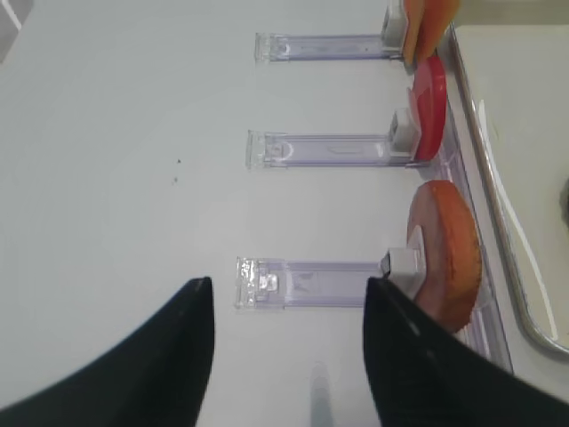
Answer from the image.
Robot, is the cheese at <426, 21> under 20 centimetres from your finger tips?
No.
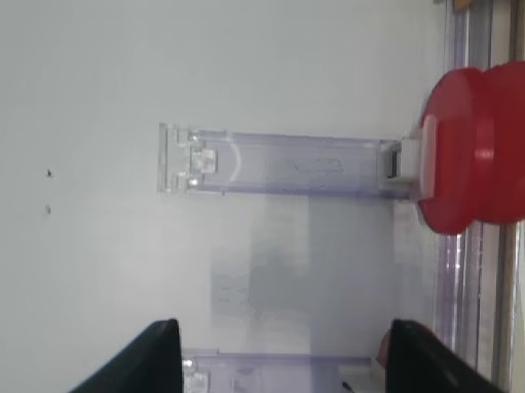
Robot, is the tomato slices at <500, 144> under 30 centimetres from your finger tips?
Yes.
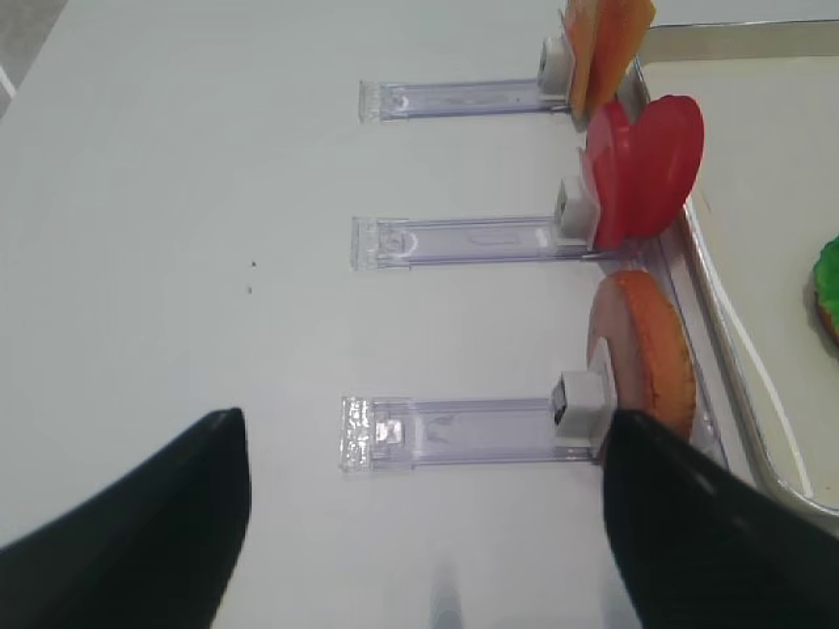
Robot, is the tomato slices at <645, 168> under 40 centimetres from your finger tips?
Yes.
